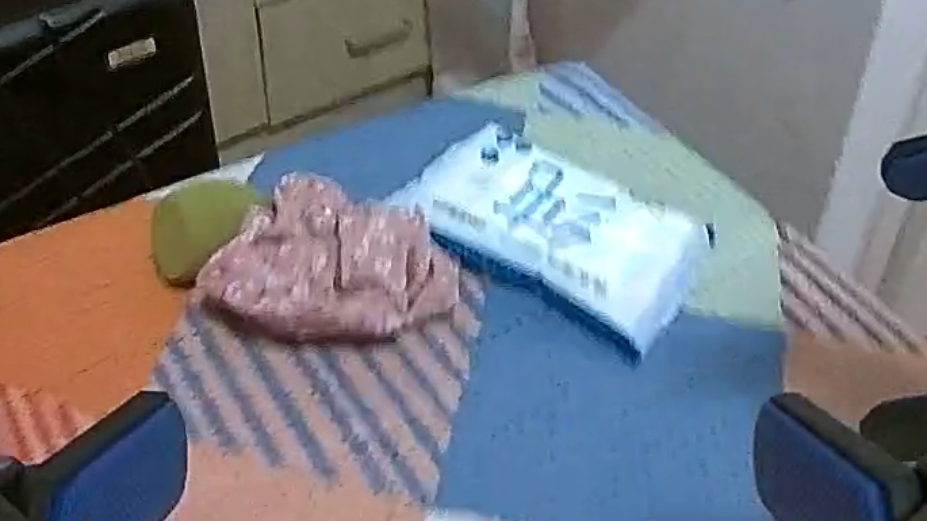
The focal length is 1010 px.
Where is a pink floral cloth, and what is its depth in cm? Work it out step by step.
Position in the image: (315, 260)
Endpoints: (237, 234), (446, 312)
Size in the image = √((446 - 237)² + (312 - 234)²) = 223 px
Real size ≈ 8.7 cm
Depth = focal length · real size / size in the image = 1010 · 8.7 / 223 = 39.4 cm
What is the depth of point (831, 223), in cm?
101.4
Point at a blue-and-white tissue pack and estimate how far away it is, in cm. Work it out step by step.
Position in the image: (497, 199)
Endpoints: (440, 157), (686, 298)
Size in the image = √((686 - 440)² + (298 - 157)²) = 284 px
Real size ≈ 12.3 cm
Depth = focal length · real size / size in the image = 1010 · 12.3 / 284 = 43.7 cm
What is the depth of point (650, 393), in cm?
37.8
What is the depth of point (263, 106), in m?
1.350
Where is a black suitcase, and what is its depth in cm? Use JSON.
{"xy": [38, 89], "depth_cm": 86.9}
